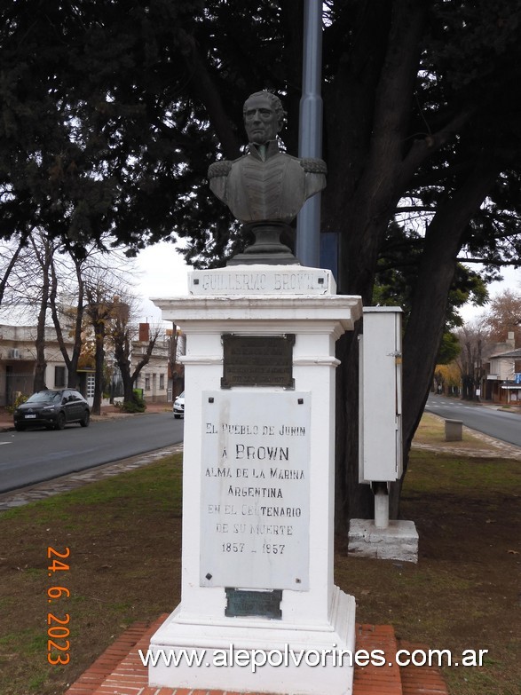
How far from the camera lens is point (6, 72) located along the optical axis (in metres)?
7.40

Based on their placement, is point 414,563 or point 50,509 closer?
point 414,563

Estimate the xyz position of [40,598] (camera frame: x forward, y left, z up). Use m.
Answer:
(5.93, 1.79, -2.04)

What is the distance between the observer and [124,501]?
10.9 meters

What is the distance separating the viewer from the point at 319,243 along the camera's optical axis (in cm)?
701

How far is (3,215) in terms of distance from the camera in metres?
9.55

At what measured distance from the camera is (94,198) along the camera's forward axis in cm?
736

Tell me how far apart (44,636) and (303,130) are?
16.8 feet

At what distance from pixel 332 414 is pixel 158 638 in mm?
1596

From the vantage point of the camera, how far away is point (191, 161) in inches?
404

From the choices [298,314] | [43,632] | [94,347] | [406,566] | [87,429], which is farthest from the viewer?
[94,347]

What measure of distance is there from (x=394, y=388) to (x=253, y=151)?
137 inches

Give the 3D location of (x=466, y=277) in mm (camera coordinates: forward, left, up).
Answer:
(13727, -3876, 1320)

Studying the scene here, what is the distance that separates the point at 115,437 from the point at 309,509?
21040mm

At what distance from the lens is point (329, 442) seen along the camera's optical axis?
418 centimetres

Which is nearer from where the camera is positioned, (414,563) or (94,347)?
(414,563)

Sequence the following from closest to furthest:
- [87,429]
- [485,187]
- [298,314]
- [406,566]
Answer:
[298,314] < [406,566] < [485,187] < [87,429]

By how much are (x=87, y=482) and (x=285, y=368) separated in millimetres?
9868

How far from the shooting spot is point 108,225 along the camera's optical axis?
10750mm

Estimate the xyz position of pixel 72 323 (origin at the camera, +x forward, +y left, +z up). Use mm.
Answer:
(42750, 11030, 1405)

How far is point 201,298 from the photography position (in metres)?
4.11

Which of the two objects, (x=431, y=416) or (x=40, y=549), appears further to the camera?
(x=431, y=416)

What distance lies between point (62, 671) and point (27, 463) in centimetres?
1238
